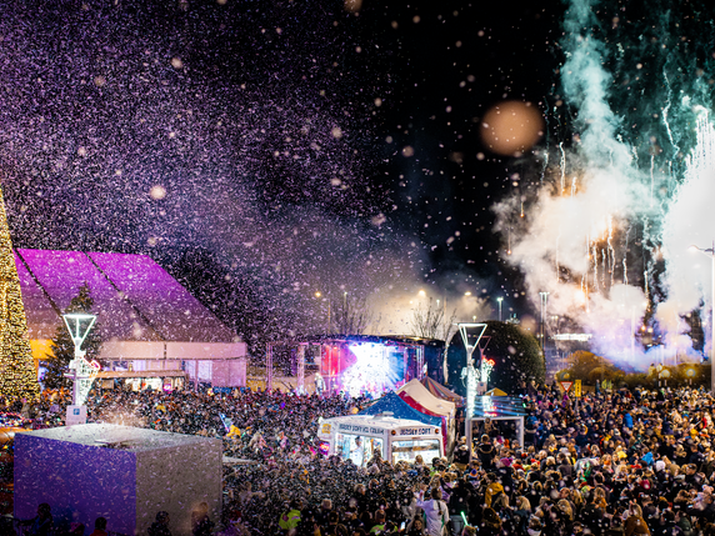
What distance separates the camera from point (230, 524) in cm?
823

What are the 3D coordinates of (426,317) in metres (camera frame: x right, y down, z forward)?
(7.20, 5.20, 65.45)

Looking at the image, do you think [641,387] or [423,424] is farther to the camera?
[641,387]

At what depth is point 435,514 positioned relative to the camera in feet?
29.7

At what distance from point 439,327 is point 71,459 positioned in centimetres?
5863

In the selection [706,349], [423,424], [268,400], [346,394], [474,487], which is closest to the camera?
[474,487]

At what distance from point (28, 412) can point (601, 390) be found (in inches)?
985

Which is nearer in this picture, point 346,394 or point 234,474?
point 234,474

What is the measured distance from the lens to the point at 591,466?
1183cm

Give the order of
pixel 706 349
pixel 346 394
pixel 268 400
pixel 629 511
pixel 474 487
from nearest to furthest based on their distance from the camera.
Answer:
pixel 629 511
pixel 474 487
pixel 268 400
pixel 346 394
pixel 706 349

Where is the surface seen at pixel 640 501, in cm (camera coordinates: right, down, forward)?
(398, 328, 874)

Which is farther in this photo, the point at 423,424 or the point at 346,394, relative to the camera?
the point at 346,394

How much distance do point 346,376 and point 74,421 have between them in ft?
62.7

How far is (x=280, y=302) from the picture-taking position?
67546mm

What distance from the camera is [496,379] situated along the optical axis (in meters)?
39.7

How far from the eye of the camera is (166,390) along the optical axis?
2757 centimetres

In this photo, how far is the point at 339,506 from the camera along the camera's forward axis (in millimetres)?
10384

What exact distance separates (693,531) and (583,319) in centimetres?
7100

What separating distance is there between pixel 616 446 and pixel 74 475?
10928 mm

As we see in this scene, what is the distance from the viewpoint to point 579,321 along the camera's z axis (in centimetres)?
7692

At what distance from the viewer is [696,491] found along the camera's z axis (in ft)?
32.2

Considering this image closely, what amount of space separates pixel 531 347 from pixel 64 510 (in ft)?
114

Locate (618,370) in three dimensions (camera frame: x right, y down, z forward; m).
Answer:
(16.19, 6.38, 38.82)
